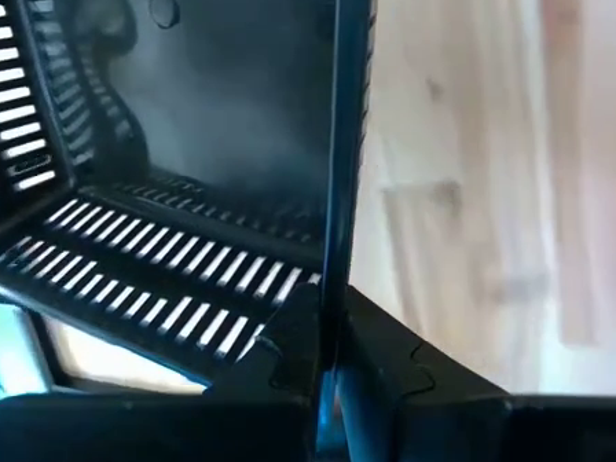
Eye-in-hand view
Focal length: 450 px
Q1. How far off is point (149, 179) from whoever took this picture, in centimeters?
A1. 20 cm

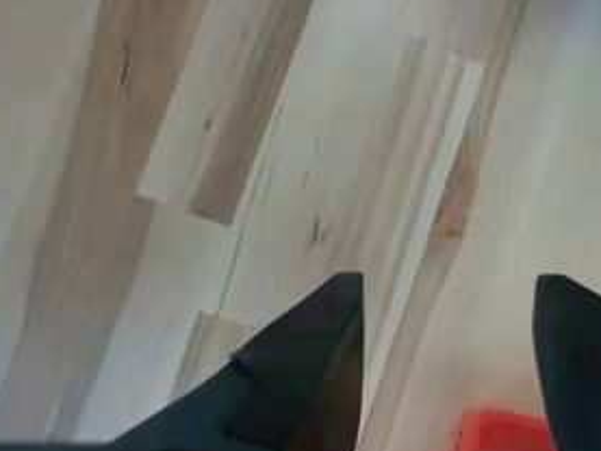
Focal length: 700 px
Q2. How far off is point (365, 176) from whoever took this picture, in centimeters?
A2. 33 cm

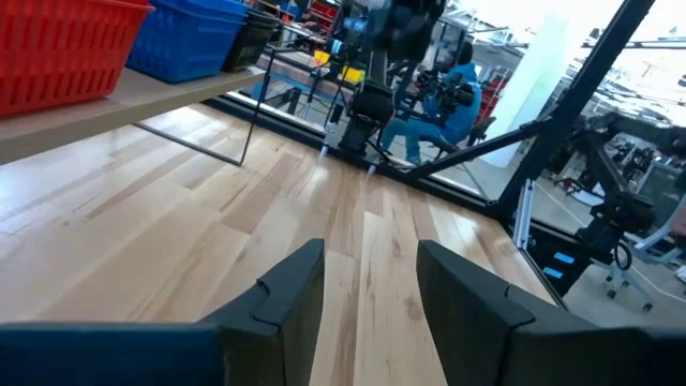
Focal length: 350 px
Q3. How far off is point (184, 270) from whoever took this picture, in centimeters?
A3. 31 cm

